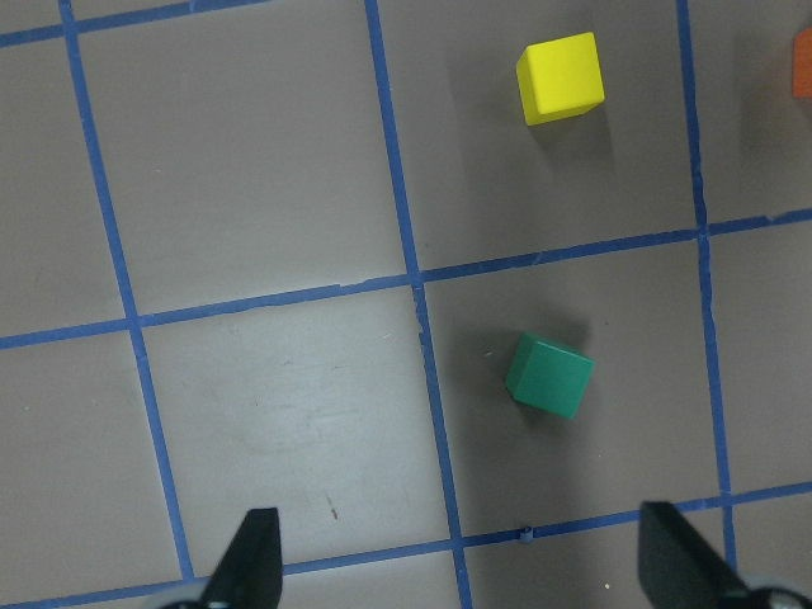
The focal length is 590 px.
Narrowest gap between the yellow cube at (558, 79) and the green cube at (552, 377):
15.9 centimetres
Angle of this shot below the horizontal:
83 deg
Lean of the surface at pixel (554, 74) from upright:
89 deg
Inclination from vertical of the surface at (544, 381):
89 deg
